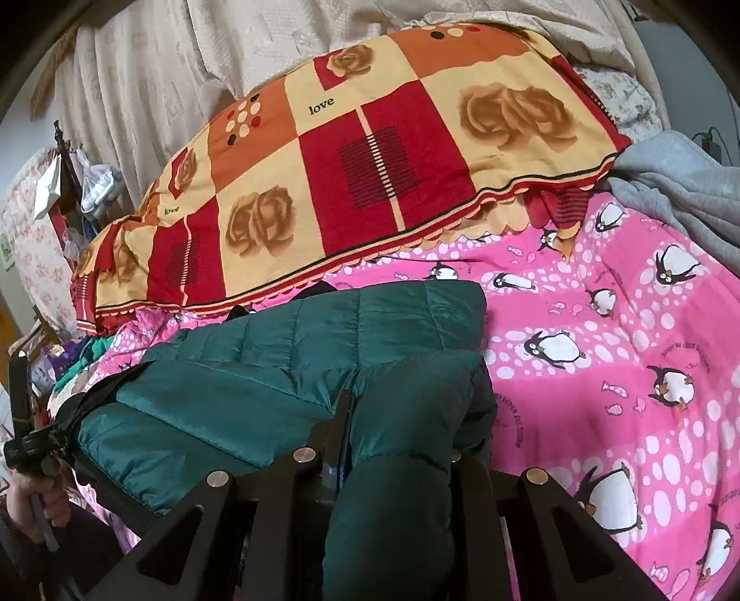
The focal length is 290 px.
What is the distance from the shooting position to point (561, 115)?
27.4 cm

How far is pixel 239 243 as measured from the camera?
54.7 centimetres

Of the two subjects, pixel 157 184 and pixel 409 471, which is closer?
pixel 409 471

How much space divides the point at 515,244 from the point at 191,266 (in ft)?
2.29

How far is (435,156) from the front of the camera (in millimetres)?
389

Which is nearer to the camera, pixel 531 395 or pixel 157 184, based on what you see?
pixel 531 395

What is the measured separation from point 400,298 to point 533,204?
29.2 cm

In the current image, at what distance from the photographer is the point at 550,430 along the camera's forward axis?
150 millimetres

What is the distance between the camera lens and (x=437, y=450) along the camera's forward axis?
0.243 feet

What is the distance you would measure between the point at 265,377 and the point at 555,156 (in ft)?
1.48

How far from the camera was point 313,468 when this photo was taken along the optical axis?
0.08 m

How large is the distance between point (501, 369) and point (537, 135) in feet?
1.20

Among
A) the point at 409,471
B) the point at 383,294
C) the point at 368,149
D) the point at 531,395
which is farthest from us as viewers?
the point at 368,149

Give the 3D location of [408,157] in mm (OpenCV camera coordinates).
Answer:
(57, -277, 405)

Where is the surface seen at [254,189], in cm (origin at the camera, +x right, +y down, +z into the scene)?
(-25.1, -29.3, 51.8)

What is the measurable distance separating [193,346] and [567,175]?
54.2cm

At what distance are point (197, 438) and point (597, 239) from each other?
1.438 ft

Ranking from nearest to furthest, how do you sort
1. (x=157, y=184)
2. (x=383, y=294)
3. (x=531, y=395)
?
(x=531, y=395) < (x=383, y=294) < (x=157, y=184)

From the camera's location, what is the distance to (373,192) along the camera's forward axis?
43.6 cm

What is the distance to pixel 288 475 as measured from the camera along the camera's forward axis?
0.231 feet

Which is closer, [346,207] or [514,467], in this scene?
[514,467]

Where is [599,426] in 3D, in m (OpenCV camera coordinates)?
(0.148, 0.065, 0.134)

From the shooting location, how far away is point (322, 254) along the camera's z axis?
48.4 cm
